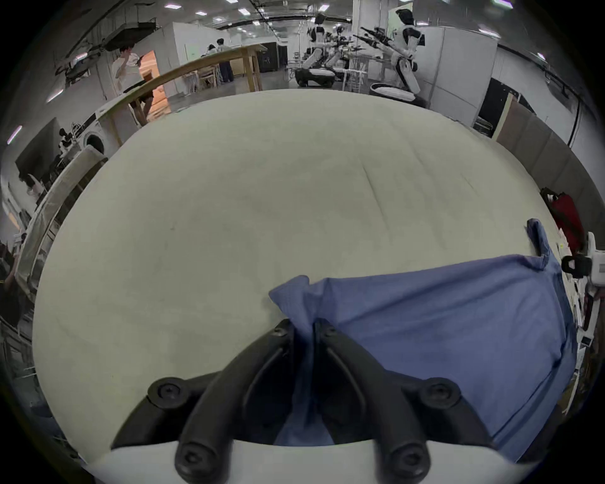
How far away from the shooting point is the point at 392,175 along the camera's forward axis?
20.0 cm

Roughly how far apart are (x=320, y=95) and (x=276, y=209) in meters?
0.56

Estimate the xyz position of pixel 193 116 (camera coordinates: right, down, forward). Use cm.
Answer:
(-35.9, -41.6, 42.1)

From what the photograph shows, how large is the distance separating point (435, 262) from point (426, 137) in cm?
34.2

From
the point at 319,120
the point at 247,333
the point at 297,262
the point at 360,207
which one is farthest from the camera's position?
the point at 319,120

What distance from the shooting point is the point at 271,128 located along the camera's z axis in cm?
28.6

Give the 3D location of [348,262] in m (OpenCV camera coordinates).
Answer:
(0.035, 0.015, 0.137)

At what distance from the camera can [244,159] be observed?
22.4 cm

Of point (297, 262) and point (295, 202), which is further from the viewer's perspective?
point (295, 202)

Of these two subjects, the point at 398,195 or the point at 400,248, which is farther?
the point at 398,195

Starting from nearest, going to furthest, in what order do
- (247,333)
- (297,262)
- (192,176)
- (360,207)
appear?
1. (247,333)
2. (297,262)
3. (360,207)
4. (192,176)

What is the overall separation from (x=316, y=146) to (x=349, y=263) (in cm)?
18.9

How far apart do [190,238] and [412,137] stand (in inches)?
16.51

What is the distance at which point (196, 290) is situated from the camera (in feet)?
0.41

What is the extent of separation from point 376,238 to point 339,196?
0.194ft

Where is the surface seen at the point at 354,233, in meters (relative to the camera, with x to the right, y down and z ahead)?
(0.045, -0.008, 0.151)

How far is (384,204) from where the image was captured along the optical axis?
0.561 ft

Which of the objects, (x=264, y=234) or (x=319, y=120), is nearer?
(x=264, y=234)

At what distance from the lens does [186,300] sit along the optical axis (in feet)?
0.39

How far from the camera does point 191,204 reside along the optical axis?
0.18 metres

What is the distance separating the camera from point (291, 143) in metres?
0.24

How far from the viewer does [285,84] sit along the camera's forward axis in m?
2.71

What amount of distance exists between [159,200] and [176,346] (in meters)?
0.19
